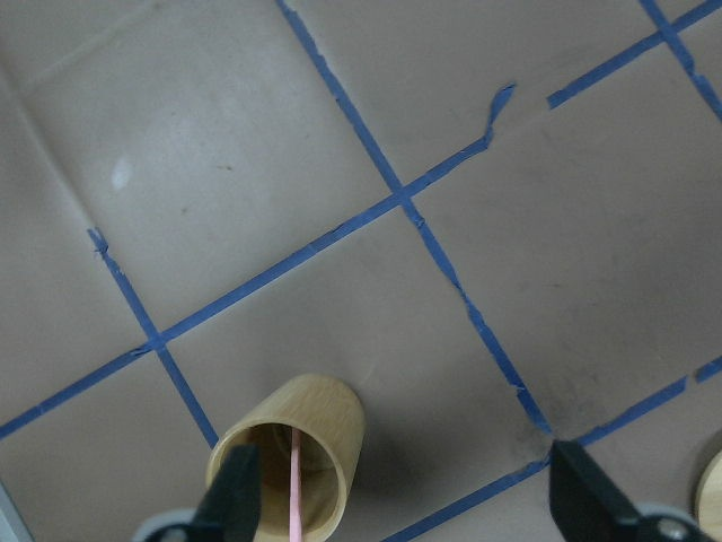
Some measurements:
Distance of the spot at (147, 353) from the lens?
About 17.5 inches.
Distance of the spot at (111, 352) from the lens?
About 17.6 inches.
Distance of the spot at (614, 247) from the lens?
About 15.9 inches.
